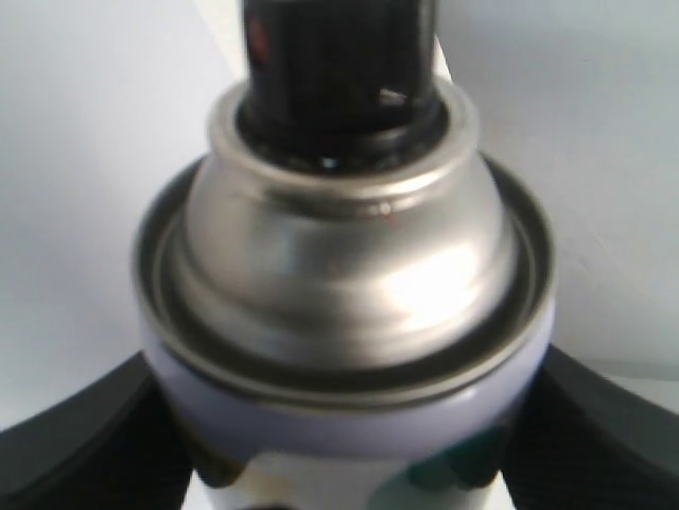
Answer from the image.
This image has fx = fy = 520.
(1) depth from camera for the point at (81, 152)
Solution: That's 19.8 cm.
(2) depth from camera for the point at (57, 489)
Solution: That's 6.6 cm.
(3) depth from camera for the point at (87, 275)
Solution: That's 19.1 cm.
(4) depth from camera for the point at (100, 36)
Solution: That's 21.1 cm.
